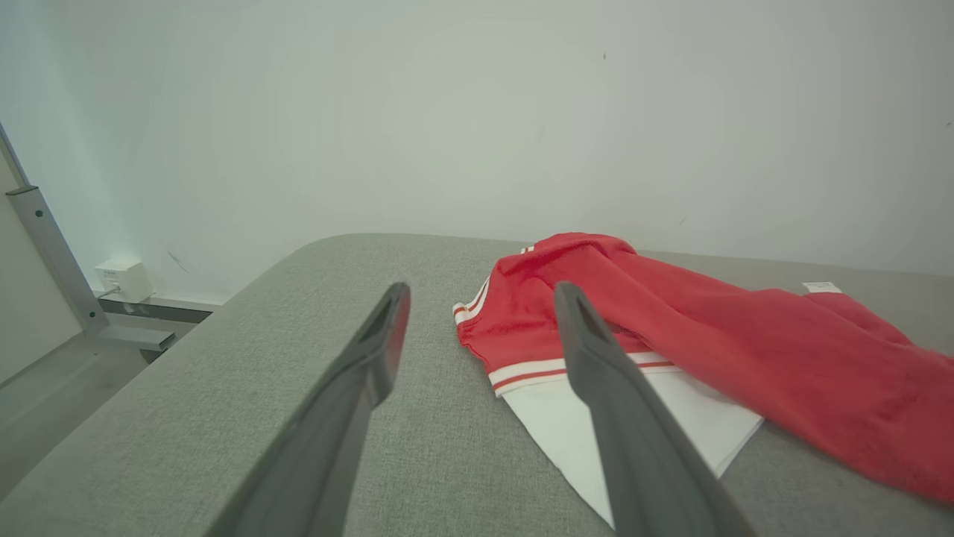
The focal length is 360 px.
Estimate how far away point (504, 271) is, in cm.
33.5
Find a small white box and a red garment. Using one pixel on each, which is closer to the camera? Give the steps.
Small white box: pixel (121, 273), depth ≈ 75.9 cm
Red garment: pixel (800, 355), depth ≈ 23.8 cm
Comparison: 23.8 < 75.9
Closer to the camera: red garment
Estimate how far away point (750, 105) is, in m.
0.542
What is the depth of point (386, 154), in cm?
63.0
